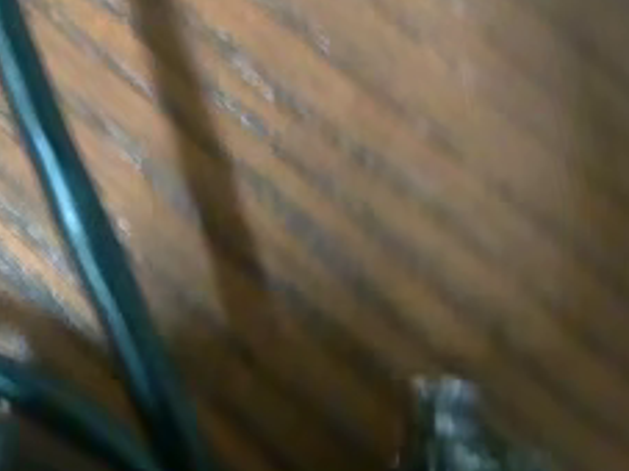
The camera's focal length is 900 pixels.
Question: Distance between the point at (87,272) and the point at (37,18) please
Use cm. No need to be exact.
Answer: 3

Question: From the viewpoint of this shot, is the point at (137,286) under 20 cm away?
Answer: Yes

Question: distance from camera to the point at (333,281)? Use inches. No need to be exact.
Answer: 4

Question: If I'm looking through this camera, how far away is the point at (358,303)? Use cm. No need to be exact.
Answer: 11

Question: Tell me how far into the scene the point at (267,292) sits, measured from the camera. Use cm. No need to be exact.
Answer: 10

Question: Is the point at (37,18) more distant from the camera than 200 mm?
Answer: No

